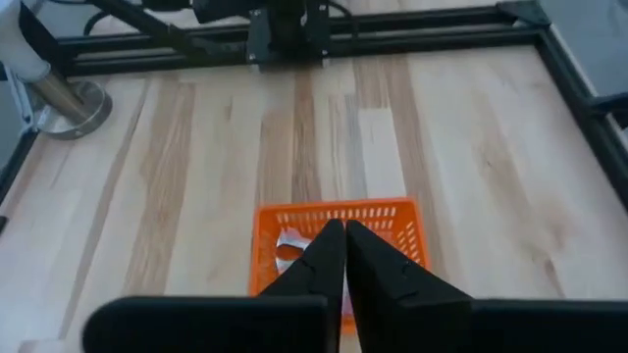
the spot at 593,120 z-depth: 37.7 centimetres.
deeper object, the spot at 130,126 vs the spot at 157,194: The spot at 130,126.
the spot at 195,205 distance from viewpoint: 37.2 centimetres.
depth of the spot at 203,213: 36.6 centimetres.
the spot at 250,158 camera range: 39.9 centimetres.
